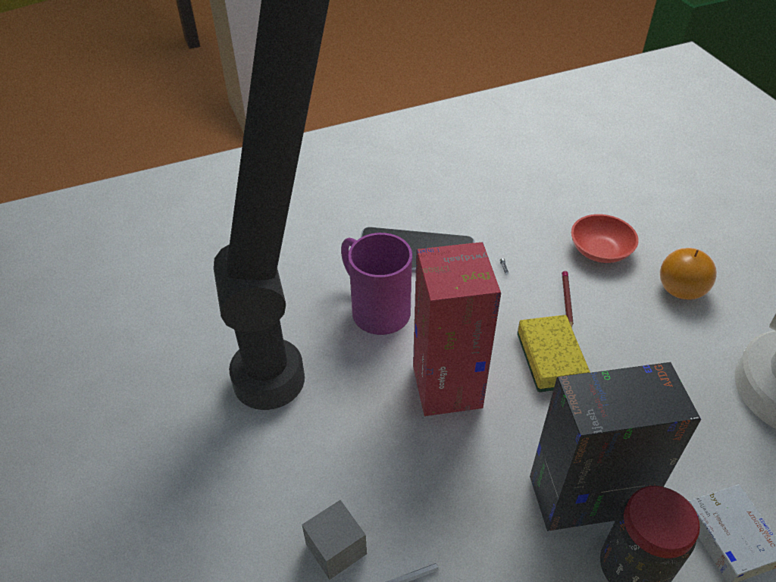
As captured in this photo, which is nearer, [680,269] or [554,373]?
[554,373]

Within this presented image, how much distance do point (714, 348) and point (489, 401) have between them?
28.2 cm

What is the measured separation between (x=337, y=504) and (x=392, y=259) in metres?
0.314

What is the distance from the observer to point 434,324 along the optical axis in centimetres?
68.1

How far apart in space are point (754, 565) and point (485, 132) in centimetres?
73.7

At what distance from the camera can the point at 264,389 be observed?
77.7 cm

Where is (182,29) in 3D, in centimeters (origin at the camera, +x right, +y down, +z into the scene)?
(-84.8, -107.9, 297.5)

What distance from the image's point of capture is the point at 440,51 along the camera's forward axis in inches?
111.67

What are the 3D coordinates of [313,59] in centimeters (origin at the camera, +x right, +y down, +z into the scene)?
(-5.6, -17.3, 53.9)

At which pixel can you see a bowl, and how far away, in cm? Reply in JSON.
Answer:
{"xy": [604, 238], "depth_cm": 98.3}

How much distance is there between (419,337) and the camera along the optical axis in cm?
75.6

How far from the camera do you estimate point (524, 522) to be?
2.326 feet

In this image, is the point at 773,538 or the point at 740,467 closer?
the point at 773,538

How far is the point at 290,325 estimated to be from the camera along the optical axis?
34.86 inches

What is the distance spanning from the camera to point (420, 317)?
73.3cm

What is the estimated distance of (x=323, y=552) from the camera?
646 mm

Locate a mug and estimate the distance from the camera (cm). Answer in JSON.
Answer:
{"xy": [379, 293], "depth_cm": 82.1}

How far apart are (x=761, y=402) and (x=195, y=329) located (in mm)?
650

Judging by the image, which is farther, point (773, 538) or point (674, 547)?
point (773, 538)
